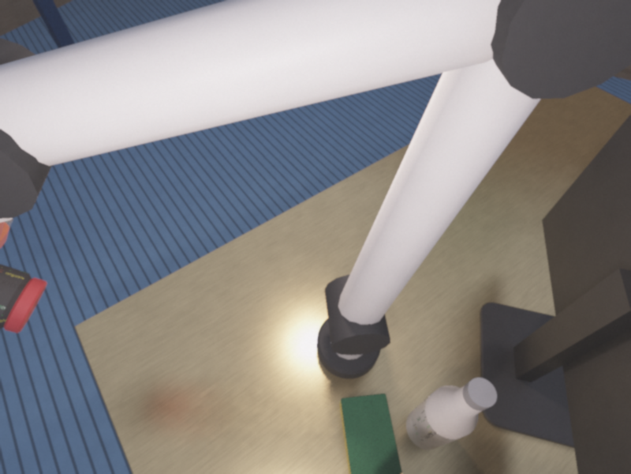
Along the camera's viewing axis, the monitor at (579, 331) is 480 millimetres out.
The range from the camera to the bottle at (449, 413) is 441 millimetres.
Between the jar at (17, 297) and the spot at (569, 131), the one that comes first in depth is the jar at (17, 297).
